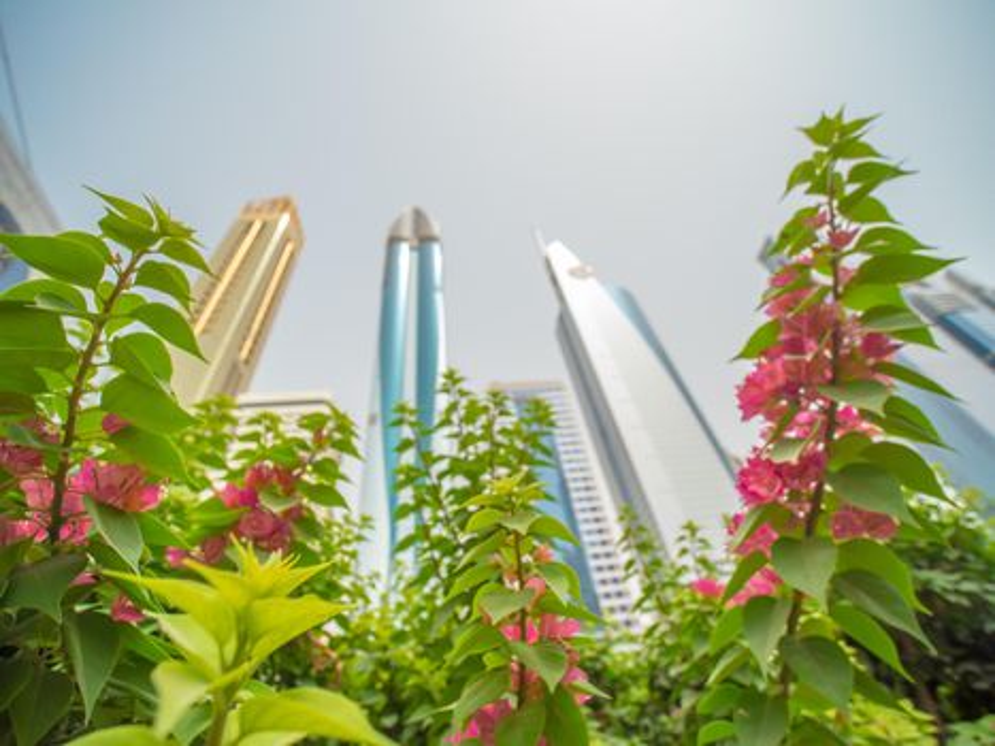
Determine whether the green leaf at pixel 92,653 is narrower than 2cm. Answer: Nope.
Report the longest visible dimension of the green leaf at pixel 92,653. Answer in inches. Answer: Somewhere around 2.7in.
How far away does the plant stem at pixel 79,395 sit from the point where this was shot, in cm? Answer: 37.8cm, roughly.
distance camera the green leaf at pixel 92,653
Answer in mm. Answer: 363mm, roughly.
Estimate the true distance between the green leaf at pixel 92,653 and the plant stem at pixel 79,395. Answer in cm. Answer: Best guess: 16.4cm.
